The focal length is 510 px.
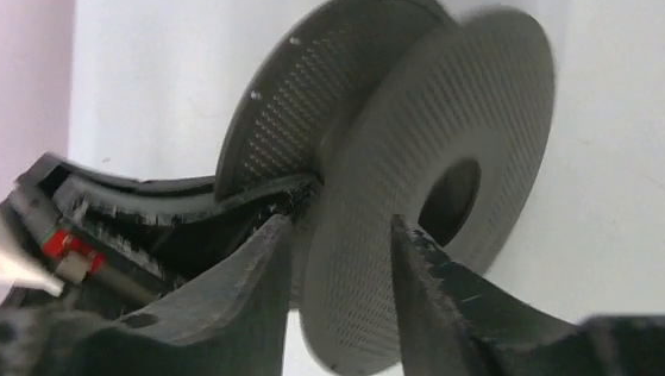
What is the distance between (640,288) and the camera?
11.87 inches

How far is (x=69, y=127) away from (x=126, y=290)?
0.549m

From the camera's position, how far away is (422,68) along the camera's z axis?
0.197 meters

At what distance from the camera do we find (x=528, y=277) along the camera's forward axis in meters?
0.338

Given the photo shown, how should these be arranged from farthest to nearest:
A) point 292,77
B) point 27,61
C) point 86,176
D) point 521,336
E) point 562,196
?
1. point 27,61
2. point 562,196
3. point 86,176
4. point 292,77
5. point 521,336

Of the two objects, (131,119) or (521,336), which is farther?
(131,119)

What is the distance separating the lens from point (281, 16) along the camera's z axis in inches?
18.60

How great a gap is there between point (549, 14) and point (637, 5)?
0.053 metres

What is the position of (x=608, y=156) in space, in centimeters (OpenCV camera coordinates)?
(17.3, -2.0, 31.4)

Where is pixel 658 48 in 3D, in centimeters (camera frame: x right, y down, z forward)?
(19.8, -8.5, 30.2)

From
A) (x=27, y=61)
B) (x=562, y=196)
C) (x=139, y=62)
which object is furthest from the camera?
(x=27, y=61)

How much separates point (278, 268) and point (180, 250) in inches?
3.86

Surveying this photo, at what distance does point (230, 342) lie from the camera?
7.2 cm

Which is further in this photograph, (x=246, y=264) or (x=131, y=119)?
(x=131, y=119)

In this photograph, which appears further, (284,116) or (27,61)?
(27,61)

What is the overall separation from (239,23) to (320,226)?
363mm

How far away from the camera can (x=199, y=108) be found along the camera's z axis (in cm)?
52.7

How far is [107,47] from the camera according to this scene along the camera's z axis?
626 mm

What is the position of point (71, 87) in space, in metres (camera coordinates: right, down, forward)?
(-0.340, -0.131, 0.666)

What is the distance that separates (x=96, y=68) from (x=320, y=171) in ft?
1.776

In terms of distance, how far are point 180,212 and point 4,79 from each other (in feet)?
1.996

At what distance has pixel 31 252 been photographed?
0.189m

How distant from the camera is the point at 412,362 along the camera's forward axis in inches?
4.42
